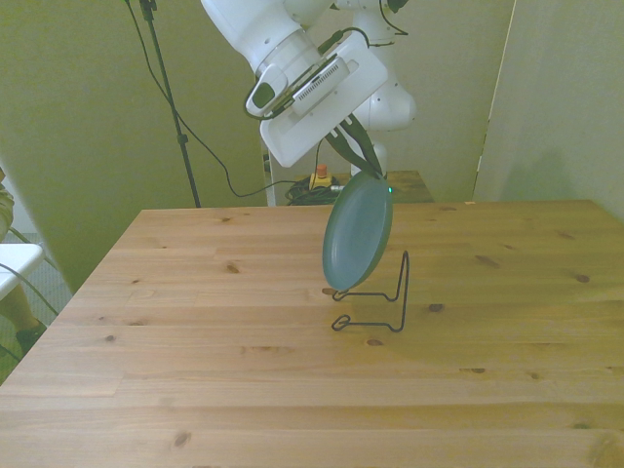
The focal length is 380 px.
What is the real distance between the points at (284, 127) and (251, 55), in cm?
10.0
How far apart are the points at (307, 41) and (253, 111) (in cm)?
11.5
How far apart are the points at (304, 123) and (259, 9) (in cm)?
14.7
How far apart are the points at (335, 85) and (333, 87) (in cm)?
0.4
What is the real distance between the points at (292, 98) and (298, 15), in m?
0.119
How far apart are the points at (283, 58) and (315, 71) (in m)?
0.049
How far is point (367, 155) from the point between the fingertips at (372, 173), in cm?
3.1
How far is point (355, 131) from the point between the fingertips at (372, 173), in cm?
6.9
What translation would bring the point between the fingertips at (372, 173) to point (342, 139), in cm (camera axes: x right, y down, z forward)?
-4.8, -4.3, -2.7
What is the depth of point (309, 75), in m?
0.502
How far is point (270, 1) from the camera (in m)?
0.472
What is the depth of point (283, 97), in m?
0.505
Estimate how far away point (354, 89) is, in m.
0.525
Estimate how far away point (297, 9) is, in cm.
51.7
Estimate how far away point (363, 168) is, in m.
0.557
